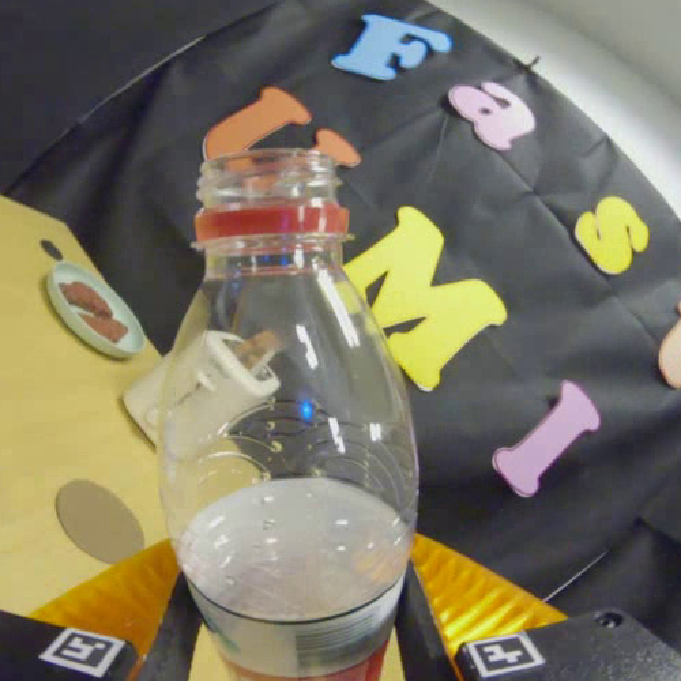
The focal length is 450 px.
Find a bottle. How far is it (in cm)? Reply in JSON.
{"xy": [288, 446], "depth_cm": 8.5}
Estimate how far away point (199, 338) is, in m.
0.09
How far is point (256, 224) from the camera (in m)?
0.08
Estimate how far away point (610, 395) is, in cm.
89.3
